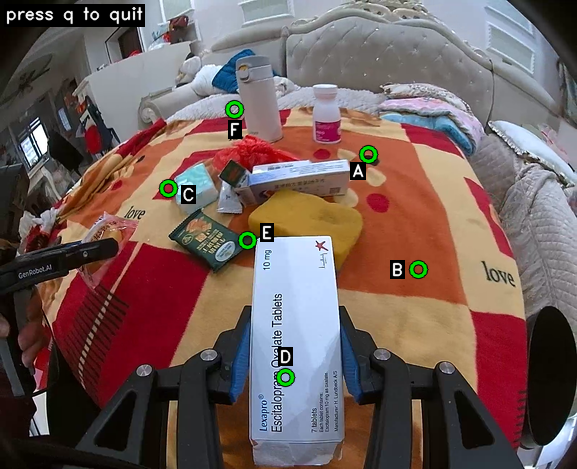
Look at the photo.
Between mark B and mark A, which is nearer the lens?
In the comparison between mark A and mark B, the closer to the camera is mark B.
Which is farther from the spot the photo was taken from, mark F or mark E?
Of mark F and mark E, the one farther from the camera is mark F.
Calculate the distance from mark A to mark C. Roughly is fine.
As the crow flies, mark A to mark C is 13 inches.
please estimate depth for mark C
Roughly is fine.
The z-distance from the camera to mark C is 13 inches.
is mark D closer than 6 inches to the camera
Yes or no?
yes
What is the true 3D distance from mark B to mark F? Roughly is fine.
Measured point to point, mark B and mark F are 52 inches apart.
